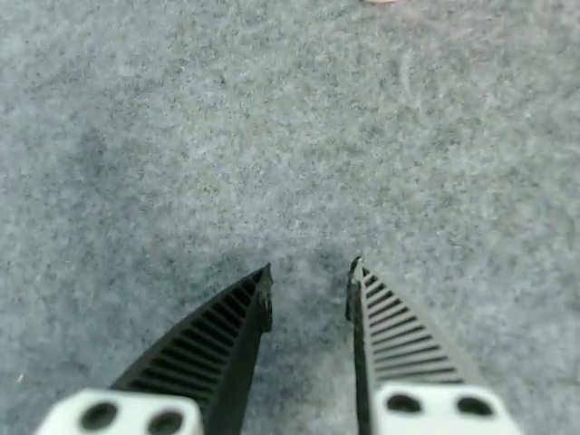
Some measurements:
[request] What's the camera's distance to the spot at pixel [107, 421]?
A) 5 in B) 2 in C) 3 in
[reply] C) 3 in
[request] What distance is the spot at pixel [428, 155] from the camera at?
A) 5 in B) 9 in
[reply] A) 5 in
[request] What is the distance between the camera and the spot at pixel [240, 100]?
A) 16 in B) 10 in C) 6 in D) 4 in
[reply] C) 6 in
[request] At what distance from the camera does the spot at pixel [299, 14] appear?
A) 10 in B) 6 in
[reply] B) 6 in
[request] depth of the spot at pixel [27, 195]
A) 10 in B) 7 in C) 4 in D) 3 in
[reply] B) 7 in
